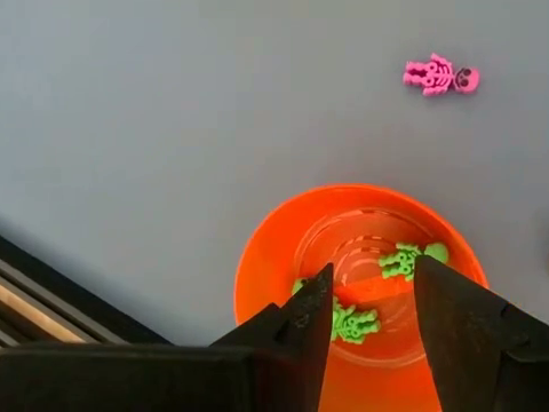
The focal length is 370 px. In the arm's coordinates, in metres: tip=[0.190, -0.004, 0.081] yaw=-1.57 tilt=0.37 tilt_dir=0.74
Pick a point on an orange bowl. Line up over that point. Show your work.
Orange bowl: pixel (261, 258)
Going straight down, the gripper lands at: (392, 234)
Gap right in the picture ~ -0.062 m
Gap up in the picture ~ -0.010 m
Picture right, in the arm's axes = (cos(yaw), sin(yaw)) = (cos(-1.57), sin(-1.57)) = (0.001, -1.000)
Picture up, in the arm's axes = (-sin(yaw), cos(yaw)) = (1.000, 0.001)
Move = gap right * picture right + gap up * picture up = -0.062 * (0.001, -1.000) + (-0.010) * (1.000, 0.001) = (-0.010, 0.062) m
New position = tip + move = (0.190, -0.004) + (-0.010, 0.062) = (0.180, 0.058) m
Distance to move = sqrt((-0.010)**2 + 0.062**2) = 0.063 m
Lined up before the move (within 0.02 m)? 0.063 >= 0.02, so no
